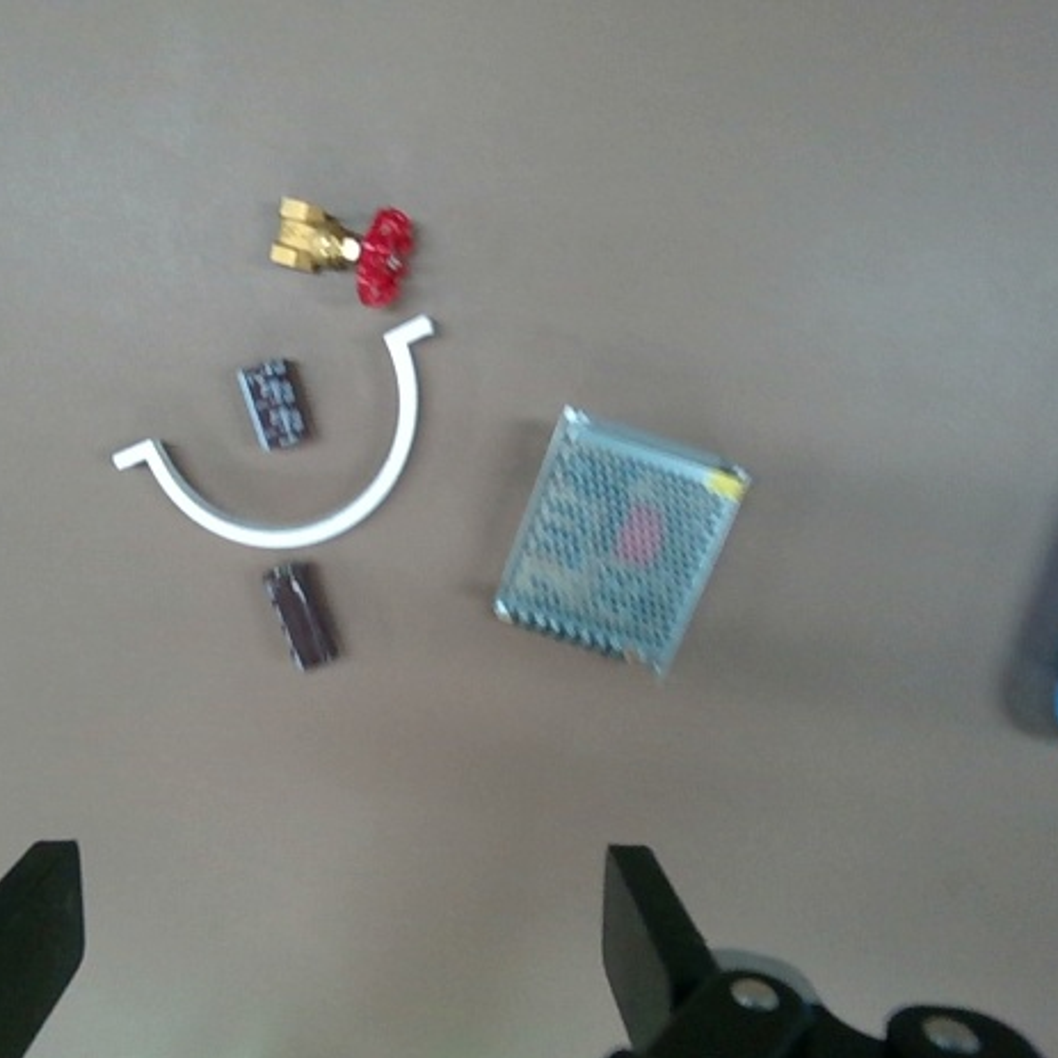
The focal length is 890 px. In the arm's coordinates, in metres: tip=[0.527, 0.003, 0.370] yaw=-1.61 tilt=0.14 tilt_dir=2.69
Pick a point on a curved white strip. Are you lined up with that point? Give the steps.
Curved white strip: at (149, 451)
Going straight down, the gripper lands at: (414, 527)
Error right in the picture ≈ -0.153 m
Error up in the picture ≈ 0.050 m
Picture right, in the arm's axes = (cos(yaw), sin(yaw)) = (cos(-1.61), sin(-1.61)) = (-0.039, -0.999)
Picture up, in the arm's axes = (-sin(yaw), cos(yaw)) = (0.999, -0.039)
Move = error right * picture right + error up * picture up = -0.153 * (-0.039, -0.999) + 0.050 * (0.999, -0.039) = (0.056, 0.151) m
Goal = tip + move = (0.527, 0.003) + (0.056, 0.151) = (0.583, 0.154) m
Distance to move = sqrt(0.056^2 + 0.151^2) = 0.161 m
Lined up (within 0.02 m)? 0.161 >= 0.02, so no
